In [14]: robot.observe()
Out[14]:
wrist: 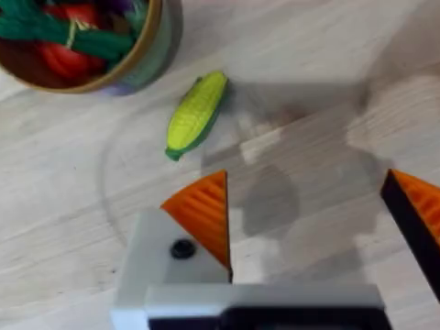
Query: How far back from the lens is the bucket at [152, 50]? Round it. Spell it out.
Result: Twenty-six centimetres
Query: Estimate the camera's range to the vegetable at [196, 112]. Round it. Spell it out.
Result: Thirty centimetres
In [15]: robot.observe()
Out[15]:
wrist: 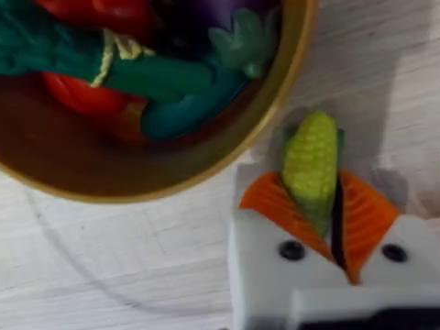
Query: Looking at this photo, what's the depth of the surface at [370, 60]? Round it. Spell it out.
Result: Nineteen centimetres
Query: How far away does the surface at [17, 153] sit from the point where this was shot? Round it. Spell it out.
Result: Thirteen centimetres
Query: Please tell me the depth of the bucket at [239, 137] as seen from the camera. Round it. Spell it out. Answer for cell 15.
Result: Twelve centimetres
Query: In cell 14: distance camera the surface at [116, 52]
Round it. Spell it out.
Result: Twenty-eight centimetres
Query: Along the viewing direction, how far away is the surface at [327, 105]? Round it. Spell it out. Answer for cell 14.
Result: Thirty-one centimetres
